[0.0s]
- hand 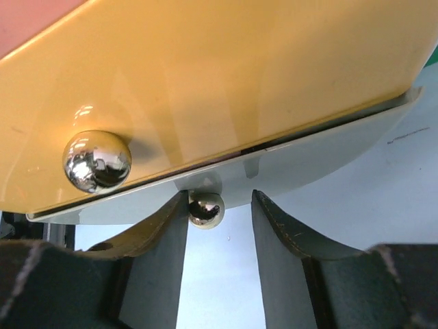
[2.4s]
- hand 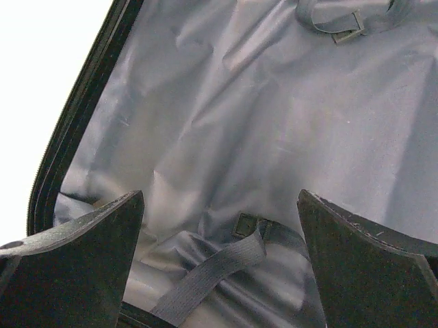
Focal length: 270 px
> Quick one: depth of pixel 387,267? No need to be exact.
~70 mm.
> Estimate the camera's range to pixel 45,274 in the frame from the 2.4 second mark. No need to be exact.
~68 mm.
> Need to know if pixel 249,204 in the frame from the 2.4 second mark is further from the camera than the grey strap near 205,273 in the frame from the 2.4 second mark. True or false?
True.
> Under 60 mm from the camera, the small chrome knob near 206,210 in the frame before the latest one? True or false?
False.
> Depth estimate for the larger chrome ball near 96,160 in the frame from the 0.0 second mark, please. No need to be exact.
~83 mm.
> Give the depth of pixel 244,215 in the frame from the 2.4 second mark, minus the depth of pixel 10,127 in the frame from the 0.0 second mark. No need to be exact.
175 mm.
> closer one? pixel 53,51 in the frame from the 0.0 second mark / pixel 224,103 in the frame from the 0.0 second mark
Pixel 53,51 in the frame from the 0.0 second mark.
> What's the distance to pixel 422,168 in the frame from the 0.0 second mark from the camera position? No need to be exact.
~167 mm.
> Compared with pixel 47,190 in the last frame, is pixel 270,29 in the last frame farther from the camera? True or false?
True.
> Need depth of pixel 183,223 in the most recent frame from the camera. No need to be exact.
~277 mm.
